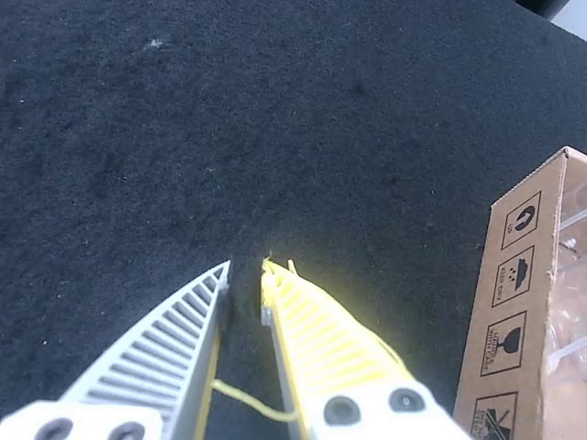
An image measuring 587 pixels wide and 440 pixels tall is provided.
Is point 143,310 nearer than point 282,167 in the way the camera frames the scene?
Yes

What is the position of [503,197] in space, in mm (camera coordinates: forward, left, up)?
(217, -114, 9)

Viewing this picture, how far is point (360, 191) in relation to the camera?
21.4 cm

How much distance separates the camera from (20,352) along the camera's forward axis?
0.148 metres

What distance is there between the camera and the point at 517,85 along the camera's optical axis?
28.6 centimetres

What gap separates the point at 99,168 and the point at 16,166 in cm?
3.4

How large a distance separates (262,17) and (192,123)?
0.103 metres

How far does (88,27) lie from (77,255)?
14.0 cm

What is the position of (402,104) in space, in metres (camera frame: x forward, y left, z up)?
(0.254, -0.072, 0.067)

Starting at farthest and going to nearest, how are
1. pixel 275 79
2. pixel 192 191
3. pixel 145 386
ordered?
pixel 275 79 > pixel 192 191 > pixel 145 386

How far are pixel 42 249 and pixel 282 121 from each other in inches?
5.10

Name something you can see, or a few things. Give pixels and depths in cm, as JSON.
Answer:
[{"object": "box", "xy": [514, 303], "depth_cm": 16.1}]

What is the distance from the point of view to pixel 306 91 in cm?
24.2

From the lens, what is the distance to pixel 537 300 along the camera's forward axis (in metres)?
0.149

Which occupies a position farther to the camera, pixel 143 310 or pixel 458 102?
pixel 458 102

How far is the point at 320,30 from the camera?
0.900 feet

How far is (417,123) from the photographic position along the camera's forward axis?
0.248 m

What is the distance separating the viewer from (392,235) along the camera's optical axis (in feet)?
0.673
